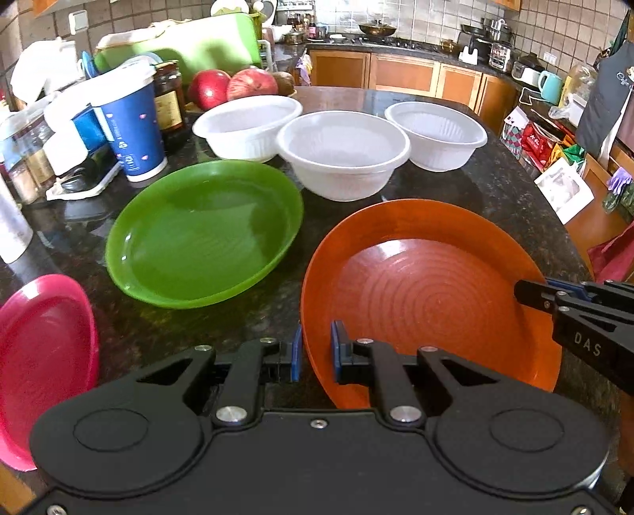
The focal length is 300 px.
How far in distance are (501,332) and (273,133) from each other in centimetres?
28.3

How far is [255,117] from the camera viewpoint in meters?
0.366

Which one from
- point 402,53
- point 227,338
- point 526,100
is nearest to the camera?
point 227,338

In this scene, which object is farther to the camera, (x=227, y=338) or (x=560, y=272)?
(x=560, y=272)

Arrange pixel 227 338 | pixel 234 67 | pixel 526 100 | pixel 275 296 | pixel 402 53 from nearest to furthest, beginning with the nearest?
pixel 227 338 < pixel 275 296 < pixel 234 67 < pixel 526 100 < pixel 402 53

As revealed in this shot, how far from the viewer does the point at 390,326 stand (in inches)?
7.09

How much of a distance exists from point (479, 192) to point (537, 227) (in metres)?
0.087

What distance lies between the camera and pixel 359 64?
6.874 ft

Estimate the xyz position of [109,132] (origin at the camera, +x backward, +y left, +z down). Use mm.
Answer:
(-269, 257, -153)

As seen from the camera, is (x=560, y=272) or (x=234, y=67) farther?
(x=234, y=67)

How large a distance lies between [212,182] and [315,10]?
9.576ft

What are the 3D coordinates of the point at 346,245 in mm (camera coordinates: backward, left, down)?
(-208, -18, -9)

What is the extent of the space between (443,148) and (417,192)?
2.32 inches

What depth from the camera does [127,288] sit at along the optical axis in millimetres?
200

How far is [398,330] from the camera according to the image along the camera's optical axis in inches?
7.02

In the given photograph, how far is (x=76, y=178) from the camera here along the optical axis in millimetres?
283

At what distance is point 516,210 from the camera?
30.4 cm

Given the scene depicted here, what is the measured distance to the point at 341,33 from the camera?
227.5cm

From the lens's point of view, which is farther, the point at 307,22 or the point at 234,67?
the point at 307,22

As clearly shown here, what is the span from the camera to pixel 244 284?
206mm

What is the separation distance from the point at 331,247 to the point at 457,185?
8.87 inches

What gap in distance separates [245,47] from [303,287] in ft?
1.937

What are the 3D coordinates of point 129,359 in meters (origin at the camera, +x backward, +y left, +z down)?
(-0.179, 0.144, 0.077)
